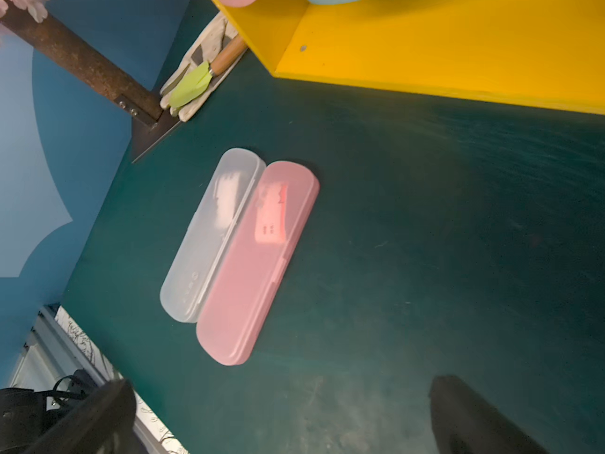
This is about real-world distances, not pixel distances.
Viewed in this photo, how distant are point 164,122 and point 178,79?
80 mm

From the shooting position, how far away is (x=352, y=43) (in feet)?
1.252

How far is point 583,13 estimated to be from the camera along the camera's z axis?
27.2 centimetres

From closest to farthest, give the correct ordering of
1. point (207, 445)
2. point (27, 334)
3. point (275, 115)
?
point (207, 445) < point (275, 115) < point (27, 334)

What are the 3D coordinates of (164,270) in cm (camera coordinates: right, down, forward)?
(-20.1, 5.7, 44.1)

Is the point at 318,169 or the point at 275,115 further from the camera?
the point at 275,115

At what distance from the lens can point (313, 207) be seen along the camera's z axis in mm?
347

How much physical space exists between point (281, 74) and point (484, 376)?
386mm

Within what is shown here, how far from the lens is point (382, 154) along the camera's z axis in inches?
12.88

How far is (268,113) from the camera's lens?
42.9cm

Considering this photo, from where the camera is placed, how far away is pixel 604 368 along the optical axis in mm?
215

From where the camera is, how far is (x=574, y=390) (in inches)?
8.56

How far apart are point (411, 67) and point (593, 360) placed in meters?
0.271

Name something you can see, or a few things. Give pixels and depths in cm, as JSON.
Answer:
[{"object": "green trowel", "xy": [193, 85], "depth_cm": 51.8}]

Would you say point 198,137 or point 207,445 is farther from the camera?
point 198,137

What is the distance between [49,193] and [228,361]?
18.60 inches

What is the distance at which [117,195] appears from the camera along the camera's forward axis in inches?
22.60

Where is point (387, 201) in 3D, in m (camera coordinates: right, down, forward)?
(0.080, -0.024, 0.309)
